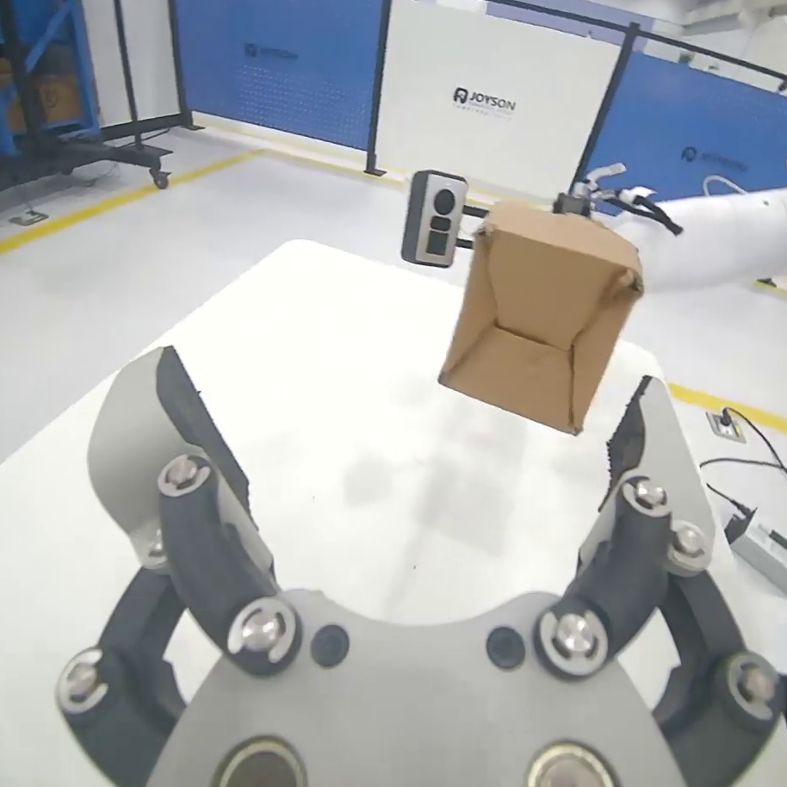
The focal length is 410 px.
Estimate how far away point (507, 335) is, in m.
0.20
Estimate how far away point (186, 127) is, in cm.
307.0
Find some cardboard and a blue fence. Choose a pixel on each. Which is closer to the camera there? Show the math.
Cardboard: at (554, 284), depth ~ 17.7 cm
Blue fence: at (283, 54), depth ~ 265.8 cm
Depths: 17.7 < 265.8
Closer: cardboard
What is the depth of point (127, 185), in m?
2.09
